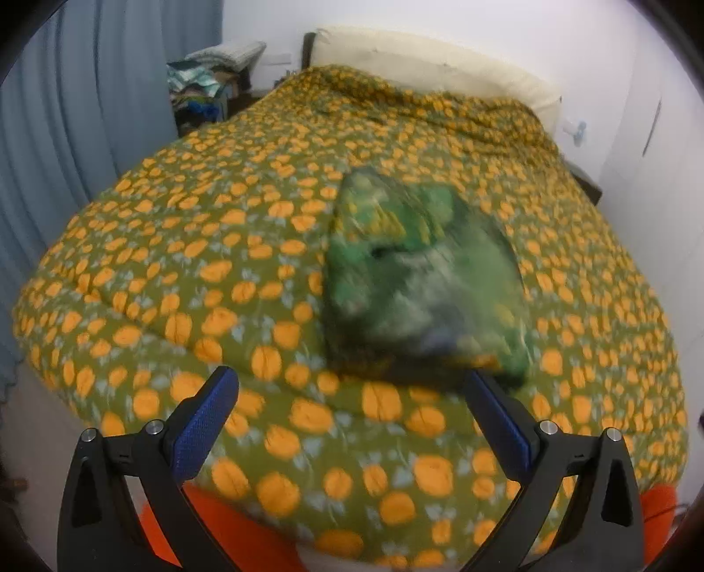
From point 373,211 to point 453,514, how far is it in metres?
0.330

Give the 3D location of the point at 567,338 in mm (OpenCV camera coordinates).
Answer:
(381, 77, 362)

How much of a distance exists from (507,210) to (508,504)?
678 millimetres

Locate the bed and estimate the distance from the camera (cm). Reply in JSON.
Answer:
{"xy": [185, 273], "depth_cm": 37.0}

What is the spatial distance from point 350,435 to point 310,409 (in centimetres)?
5.0

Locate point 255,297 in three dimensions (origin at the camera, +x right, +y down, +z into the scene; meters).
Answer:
(-0.129, 0.005, 0.361)

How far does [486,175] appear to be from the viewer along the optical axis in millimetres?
769

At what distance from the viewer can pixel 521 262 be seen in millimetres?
484

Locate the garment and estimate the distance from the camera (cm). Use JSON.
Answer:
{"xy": [422, 273], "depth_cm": 25.3}

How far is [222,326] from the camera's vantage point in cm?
32.6

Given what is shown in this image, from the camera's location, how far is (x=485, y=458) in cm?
23.9

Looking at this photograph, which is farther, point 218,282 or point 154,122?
point 154,122

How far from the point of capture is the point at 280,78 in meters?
1.525

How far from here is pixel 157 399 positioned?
0.228 m

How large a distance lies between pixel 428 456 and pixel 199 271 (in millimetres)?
396

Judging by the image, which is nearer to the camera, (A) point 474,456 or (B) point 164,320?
(A) point 474,456

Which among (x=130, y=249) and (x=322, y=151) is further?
(x=322, y=151)

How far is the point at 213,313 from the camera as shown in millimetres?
336

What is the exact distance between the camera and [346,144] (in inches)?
30.47
